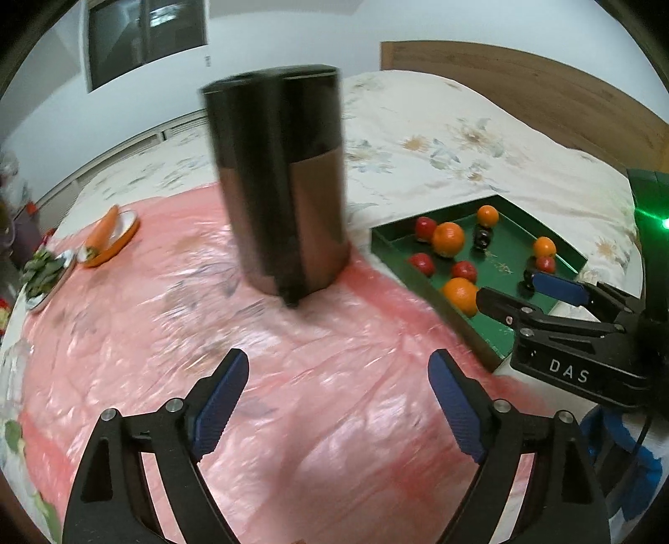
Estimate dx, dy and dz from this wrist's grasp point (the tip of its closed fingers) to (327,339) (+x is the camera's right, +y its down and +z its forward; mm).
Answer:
(-8, 17, 101)

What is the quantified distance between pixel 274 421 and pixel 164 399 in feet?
0.369

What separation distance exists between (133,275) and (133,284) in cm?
2.2

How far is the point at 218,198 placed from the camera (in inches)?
15.95

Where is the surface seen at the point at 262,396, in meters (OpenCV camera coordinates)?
(-0.060, 0.093, 0.187)

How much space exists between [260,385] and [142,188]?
2.361ft

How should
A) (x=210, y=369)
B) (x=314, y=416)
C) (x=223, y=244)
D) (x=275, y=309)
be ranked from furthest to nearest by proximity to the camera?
(x=223, y=244) → (x=275, y=309) → (x=210, y=369) → (x=314, y=416)

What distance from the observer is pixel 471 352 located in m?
0.204

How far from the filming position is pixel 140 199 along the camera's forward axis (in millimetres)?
497

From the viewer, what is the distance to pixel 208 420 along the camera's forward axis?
0.228ft

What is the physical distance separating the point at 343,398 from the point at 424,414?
62mm

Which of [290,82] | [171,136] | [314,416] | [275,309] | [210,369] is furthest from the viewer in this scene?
[171,136]

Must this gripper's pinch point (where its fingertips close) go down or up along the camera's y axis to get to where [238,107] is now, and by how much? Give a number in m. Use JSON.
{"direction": "up", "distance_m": 0.125}

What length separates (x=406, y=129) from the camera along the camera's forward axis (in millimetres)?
628

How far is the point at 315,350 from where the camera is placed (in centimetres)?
22.1

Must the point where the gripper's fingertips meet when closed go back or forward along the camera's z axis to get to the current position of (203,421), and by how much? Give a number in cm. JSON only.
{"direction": "back", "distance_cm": 6.4}

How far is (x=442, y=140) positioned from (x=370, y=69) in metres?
1.453

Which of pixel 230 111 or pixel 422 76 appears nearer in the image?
pixel 230 111

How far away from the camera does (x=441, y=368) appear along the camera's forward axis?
0.328 feet

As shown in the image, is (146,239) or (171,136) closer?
(146,239)

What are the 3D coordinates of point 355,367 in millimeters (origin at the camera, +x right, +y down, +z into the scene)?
(16, 70, 202)

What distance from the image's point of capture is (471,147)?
0.561m

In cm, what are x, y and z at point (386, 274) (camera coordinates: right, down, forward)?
(5.9, -0.9, 29.8)

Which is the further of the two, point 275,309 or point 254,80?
point 275,309

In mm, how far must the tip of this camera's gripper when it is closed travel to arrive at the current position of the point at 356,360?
85

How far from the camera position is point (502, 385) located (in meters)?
0.171

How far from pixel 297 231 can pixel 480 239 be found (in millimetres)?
252
